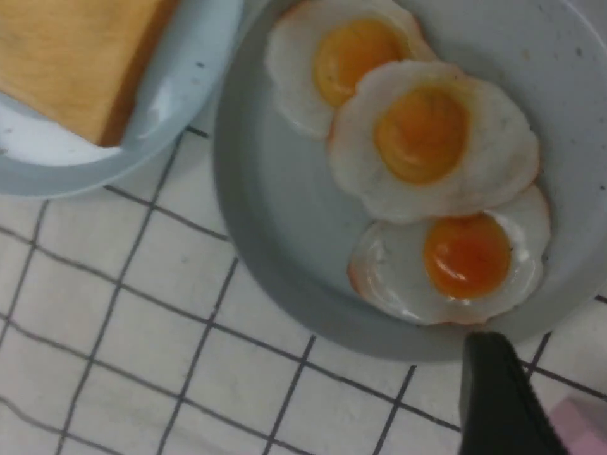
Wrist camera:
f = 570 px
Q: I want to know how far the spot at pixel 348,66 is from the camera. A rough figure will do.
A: It's about 251 millimeters away.
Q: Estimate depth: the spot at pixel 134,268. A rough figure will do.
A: Somewhere near 285 millimeters.
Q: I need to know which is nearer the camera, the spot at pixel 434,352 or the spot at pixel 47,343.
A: It looks like the spot at pixel 434,352 is nearer.
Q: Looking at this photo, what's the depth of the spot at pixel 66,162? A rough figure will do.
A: 289 millimeters, roughly.
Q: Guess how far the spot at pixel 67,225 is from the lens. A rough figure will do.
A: It's about 290 millimeters away.
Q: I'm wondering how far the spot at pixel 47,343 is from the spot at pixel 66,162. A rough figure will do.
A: Roughly 90 millimeters in a straight line.
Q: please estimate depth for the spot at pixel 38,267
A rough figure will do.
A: About 294 millimeters from the camera.
